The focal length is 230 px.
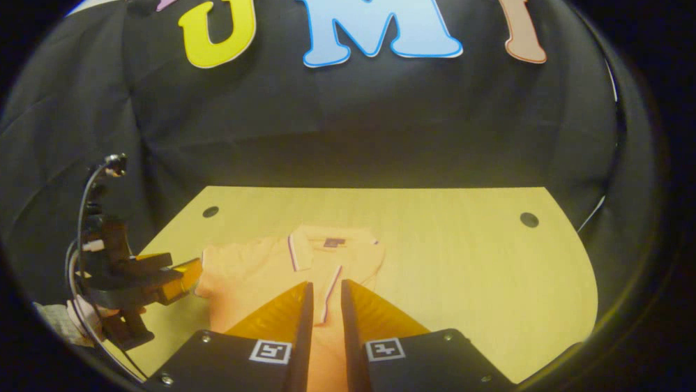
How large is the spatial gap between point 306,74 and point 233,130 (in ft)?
0.976

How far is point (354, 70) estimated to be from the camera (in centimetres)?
43.3

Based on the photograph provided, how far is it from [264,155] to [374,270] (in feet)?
1.586

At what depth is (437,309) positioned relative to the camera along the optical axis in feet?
0.928

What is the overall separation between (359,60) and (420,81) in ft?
0.484

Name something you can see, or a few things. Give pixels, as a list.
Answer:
- cable [82,209]

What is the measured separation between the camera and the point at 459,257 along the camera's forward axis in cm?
36.7

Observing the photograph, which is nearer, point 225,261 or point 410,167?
point 225,261

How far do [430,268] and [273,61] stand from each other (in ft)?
2.044

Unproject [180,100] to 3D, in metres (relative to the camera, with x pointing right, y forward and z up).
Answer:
(-0.546, 0.519, 0.358)

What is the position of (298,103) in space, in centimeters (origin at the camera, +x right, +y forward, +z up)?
(-12.1, 50.7, 26.3)

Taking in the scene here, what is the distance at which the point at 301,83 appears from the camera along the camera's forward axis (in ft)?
1.546

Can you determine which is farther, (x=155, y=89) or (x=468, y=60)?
(x=155, y=89)

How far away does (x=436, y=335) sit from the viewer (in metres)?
0.075

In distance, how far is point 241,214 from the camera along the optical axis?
1.840 feet

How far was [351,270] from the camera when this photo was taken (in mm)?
365

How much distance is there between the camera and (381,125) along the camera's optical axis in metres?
0.510

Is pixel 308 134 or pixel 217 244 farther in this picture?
pixel 308 134
